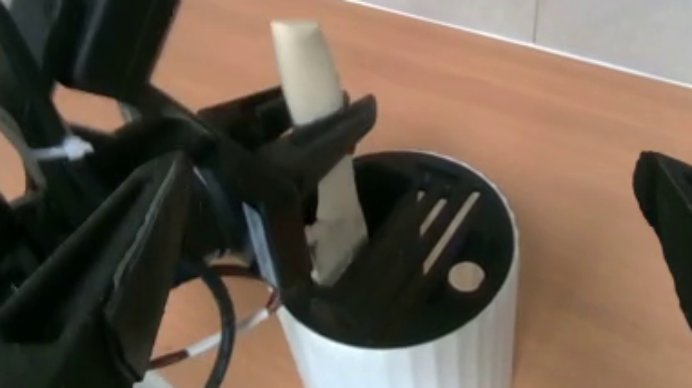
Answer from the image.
**Report the point-to-point distance between pixel (382, 245) and pixel (469, 55). In inches, please.**
About 20.4 inches

**If you stretched a string from pixel (353, 367) straight to pixel (108, 249), how long would it be? In inches, please.**
About 9.3 inches

**Pixel (469, 55) is further than pixel (411, 379) by how much? In inches, please.**
About 18.8 inches

